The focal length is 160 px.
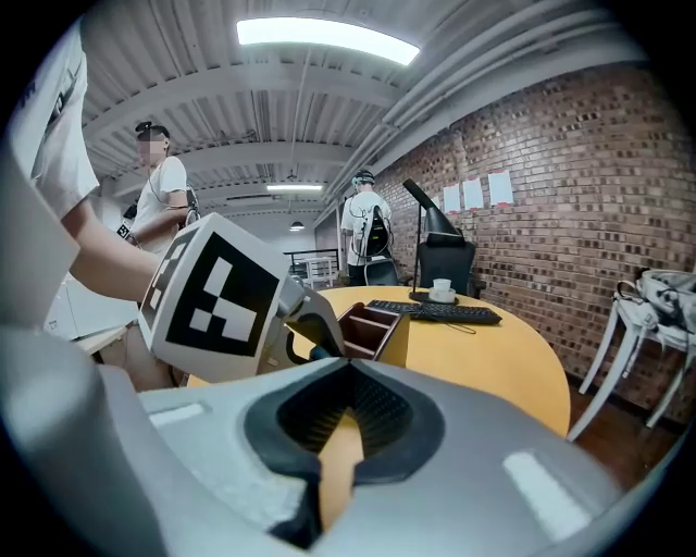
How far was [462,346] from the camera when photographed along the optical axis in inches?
13.14

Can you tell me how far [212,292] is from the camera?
0.212 ft

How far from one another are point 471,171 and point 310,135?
8.433 ft

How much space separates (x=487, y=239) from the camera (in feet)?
4.186

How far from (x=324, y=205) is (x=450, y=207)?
3.941m

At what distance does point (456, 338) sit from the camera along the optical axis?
370mm

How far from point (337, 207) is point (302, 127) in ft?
8.755

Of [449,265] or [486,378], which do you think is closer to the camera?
[486,378]

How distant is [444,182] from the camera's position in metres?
1.609

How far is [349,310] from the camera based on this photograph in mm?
304

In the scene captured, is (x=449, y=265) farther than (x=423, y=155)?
No

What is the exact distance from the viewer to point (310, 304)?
16.9cm

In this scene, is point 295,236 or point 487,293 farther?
point 295,236

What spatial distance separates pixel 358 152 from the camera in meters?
2.376

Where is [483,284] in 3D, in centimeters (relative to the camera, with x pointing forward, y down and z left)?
(94.2, 5.2, -90.9)

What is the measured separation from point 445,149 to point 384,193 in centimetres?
139.9

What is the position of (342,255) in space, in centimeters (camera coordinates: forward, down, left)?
(502.6, -67.1, 25.1)
